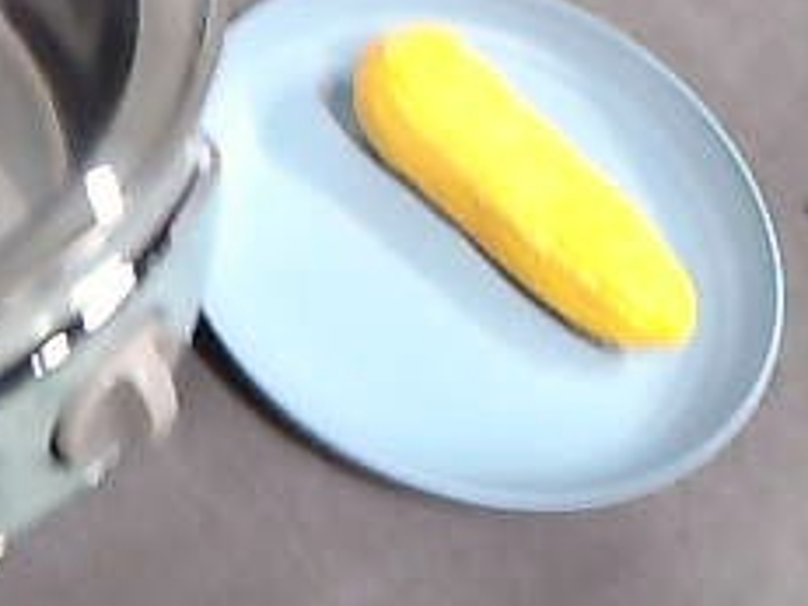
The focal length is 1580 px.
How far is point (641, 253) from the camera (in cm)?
49.0
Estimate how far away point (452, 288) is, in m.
0.49
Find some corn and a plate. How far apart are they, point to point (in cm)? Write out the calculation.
Corn: at (442, 113), depth ≈ 49.5 cm
Plate: at (355, 306), depth ≈ 48.1 cm
Gap across the image ≈ 6.7 cm
Depth gap = 49.5 - 48.1 = 1.4 cm
Total distance = √(gap across the image² + depth gap²) = √(6.7² + 1.4²) = 6.8 cm
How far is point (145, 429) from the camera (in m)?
0.36
